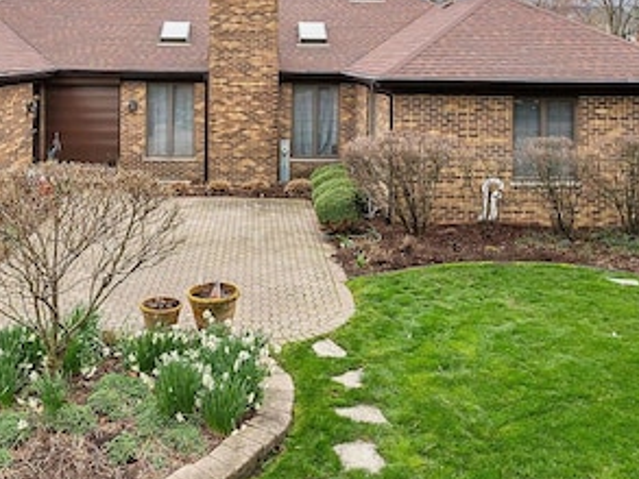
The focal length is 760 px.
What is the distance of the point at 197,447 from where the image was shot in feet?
16.7

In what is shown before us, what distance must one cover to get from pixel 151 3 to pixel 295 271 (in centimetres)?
1302

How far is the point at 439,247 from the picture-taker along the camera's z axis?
11.6 m

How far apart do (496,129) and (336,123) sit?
5.45 metres

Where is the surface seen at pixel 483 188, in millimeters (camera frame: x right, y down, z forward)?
(2779, -904, 13191)

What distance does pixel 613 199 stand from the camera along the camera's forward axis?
1220cm

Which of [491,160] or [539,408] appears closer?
[539,408]

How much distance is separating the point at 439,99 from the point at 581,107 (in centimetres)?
245

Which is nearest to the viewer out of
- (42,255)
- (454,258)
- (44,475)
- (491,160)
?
(44,475)

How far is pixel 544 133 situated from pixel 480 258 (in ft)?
11.2

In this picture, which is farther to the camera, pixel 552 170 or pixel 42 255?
pixel 552 170

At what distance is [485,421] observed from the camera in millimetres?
5970

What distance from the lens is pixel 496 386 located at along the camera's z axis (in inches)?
261

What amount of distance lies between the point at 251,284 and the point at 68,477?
5.38 meters

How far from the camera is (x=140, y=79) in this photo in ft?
59.0

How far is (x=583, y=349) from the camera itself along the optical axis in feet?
24.7

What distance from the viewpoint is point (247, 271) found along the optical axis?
1055 centimetres

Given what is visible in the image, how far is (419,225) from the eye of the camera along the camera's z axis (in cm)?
1226

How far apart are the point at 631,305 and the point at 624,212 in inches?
151

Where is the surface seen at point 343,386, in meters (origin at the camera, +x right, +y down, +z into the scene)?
(0.19, 1.22, 6.54)

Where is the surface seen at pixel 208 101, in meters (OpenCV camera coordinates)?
(-2.64, -3.29, 17.59)

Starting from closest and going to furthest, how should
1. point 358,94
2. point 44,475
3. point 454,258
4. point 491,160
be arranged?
point 44,475
point 454,258
point 491,160
point 358,94

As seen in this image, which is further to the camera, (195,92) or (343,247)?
(195,92)
